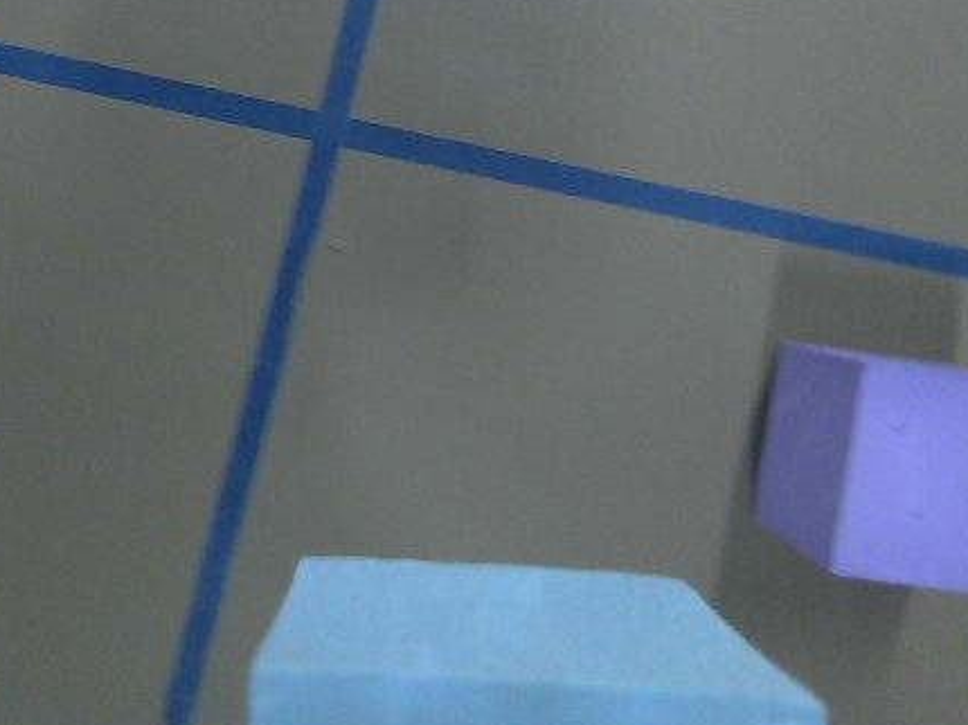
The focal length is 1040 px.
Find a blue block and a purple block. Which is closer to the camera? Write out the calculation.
Blue block: at (525, 669), depth ≈ 11.7 cm
Purple block: at (917, 467), depth ≈ 28.4 cm
Comparison: 11.7 < 28.4
Answer: blue block
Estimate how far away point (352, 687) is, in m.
0.113
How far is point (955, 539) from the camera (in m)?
0.284
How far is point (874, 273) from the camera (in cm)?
34.6
